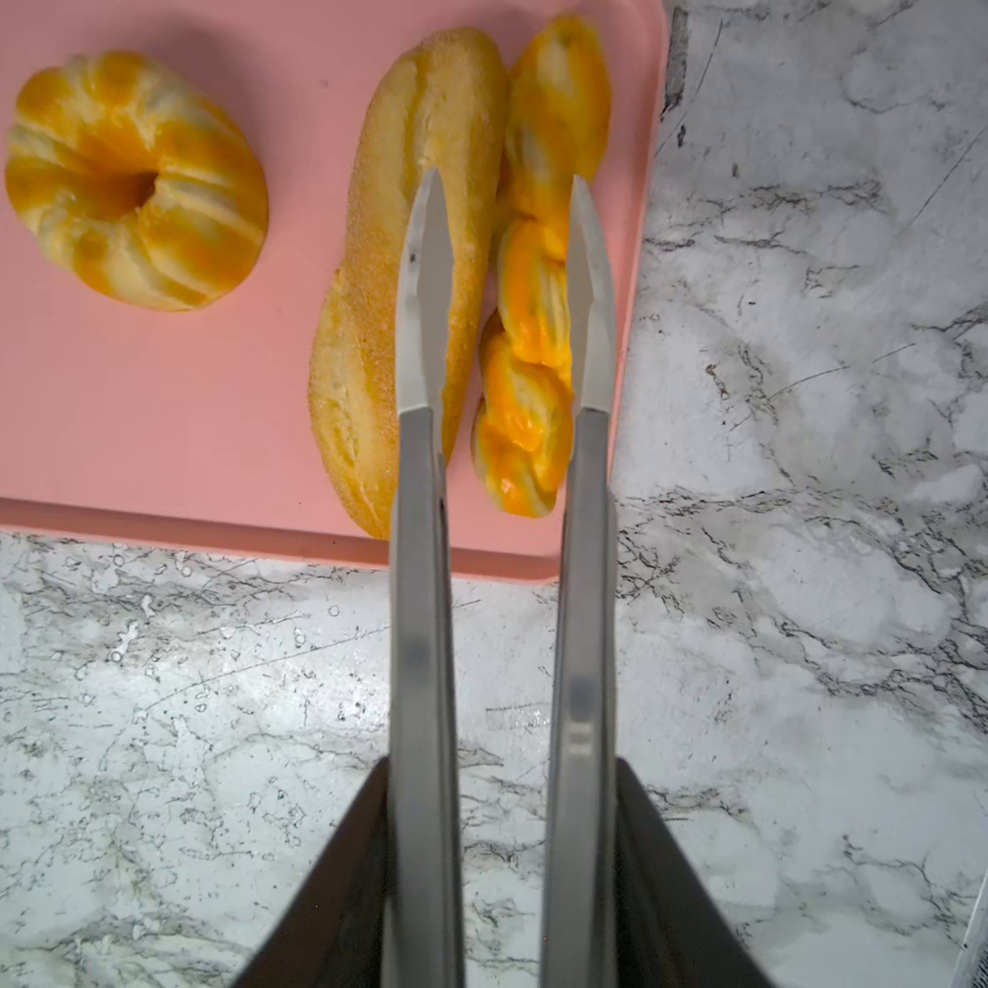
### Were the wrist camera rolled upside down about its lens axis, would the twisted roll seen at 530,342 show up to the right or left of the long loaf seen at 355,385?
left

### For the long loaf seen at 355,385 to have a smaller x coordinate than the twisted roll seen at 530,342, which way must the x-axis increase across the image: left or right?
right

